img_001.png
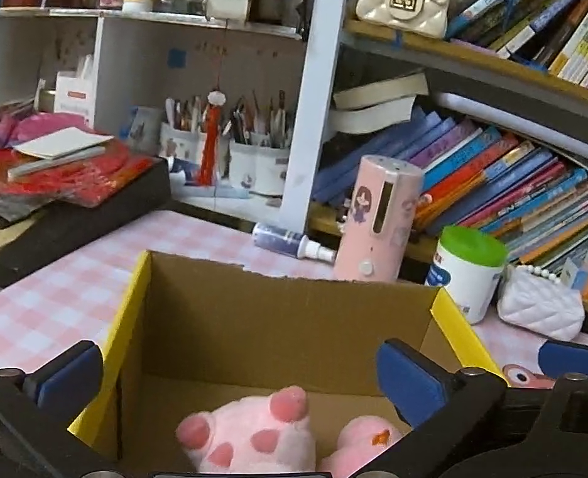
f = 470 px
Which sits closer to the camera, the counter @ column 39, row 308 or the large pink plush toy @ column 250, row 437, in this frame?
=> the large pink plush toy
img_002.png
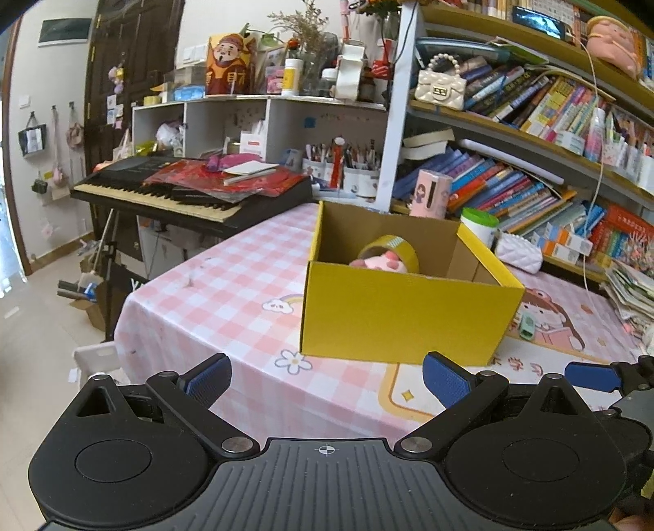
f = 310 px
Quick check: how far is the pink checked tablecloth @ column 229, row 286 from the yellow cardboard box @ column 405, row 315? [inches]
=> 10.4 inches
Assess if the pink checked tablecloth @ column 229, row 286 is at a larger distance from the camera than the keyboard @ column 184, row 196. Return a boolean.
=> false
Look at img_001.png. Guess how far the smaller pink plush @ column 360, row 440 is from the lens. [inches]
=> 11.8 inches
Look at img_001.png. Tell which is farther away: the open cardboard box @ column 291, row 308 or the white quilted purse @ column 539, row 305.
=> the white quilted purse
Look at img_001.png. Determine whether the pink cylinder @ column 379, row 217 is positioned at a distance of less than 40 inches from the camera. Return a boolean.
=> true
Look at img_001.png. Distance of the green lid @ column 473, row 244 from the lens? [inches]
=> 21.9 inches
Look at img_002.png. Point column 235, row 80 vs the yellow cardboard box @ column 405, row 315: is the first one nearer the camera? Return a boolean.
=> false
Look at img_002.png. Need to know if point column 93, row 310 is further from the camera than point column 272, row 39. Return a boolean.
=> true
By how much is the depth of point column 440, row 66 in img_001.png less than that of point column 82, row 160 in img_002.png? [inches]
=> 40.2 inches
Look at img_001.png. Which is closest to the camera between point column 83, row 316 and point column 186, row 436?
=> point column 186, row 436
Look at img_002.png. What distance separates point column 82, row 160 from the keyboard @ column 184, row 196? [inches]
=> 80.8 inches
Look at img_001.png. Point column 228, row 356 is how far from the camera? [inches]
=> 14.7 inches
